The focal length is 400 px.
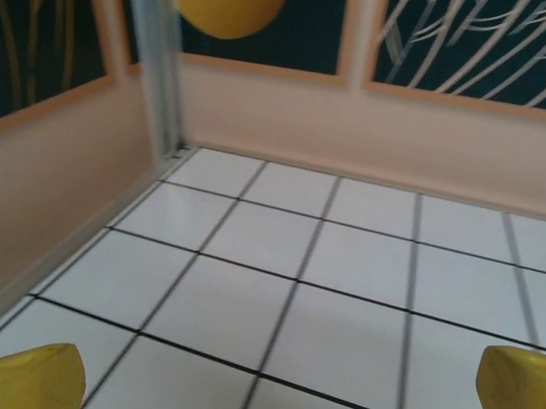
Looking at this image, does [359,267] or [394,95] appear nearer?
[359,267]

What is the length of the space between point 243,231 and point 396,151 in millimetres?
240

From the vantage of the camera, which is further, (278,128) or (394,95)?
(278,128)

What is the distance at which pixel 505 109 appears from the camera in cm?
45.4

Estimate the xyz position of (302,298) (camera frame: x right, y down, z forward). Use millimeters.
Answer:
(25, 82, 343)

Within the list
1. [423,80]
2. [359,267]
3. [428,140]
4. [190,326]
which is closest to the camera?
[190,326]

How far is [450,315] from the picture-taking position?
0.334 meters

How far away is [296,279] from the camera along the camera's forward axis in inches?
14.28

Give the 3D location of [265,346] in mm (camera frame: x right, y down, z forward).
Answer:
(-5, 108, 301)

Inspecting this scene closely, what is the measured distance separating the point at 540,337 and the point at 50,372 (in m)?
0.363

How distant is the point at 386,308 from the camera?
1.107 ft

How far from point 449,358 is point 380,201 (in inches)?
8.36

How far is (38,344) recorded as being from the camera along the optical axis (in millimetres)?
292

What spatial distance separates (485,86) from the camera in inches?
17.67

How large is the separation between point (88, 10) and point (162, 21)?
0.107m

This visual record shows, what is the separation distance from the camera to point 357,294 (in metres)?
0.350

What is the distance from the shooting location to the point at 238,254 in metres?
0.386

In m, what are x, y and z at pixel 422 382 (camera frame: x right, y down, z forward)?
(0.108, 0.129, 0.282)

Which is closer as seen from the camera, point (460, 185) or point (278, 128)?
point (460, 185)

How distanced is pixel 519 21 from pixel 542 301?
11.06 inches

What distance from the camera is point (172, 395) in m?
0.265

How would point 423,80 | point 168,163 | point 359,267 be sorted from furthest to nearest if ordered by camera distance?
point 168,163, point 423,80, point 359,267

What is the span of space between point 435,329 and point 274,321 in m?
0.133
